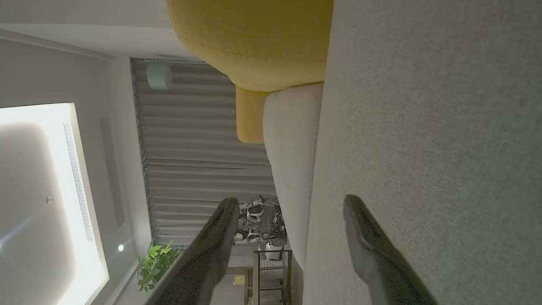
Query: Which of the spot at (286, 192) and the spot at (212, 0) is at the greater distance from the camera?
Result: The spot at (286, 192)
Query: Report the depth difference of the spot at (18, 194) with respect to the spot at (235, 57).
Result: 179.7 centimeters
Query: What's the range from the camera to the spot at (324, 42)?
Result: 55.7 centimeters
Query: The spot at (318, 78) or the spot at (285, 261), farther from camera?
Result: The spot at (285, 261)
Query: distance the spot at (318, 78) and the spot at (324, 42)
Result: 13.4 centimeters
